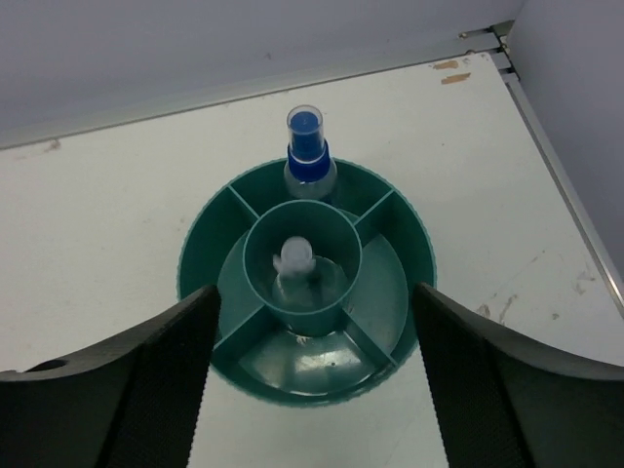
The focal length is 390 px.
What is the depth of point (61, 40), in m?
0.320
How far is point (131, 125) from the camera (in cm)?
37.4
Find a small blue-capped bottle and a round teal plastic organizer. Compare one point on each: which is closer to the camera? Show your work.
Small blue-capped bottle: at (310, 173), depth ≈ 20.2 cm
Round teal plastic organizer: at (324, 355), depth ≈ 25.8 cm
Depths: 20.2 < 25.8
Answer: small blue-capped bottle
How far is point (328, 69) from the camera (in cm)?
41.1
